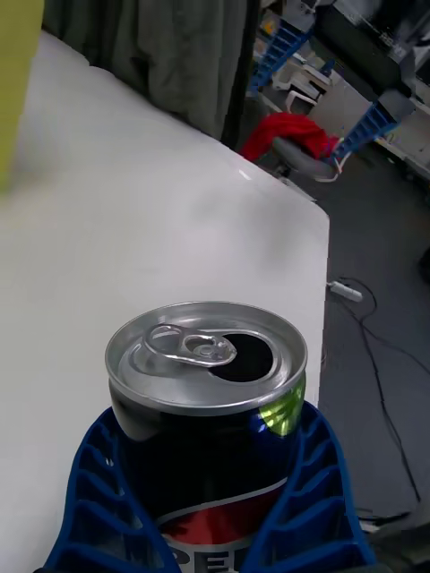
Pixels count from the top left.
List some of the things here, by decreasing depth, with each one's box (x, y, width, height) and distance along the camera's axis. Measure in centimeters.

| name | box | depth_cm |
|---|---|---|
| grey chair | [256, 93, 82, 89] | 225.8 |
| red cloth | [240, 112, 99, 49] | 223.4 |
| white power strip | [327, 281, 36, 22] | 214.2 |

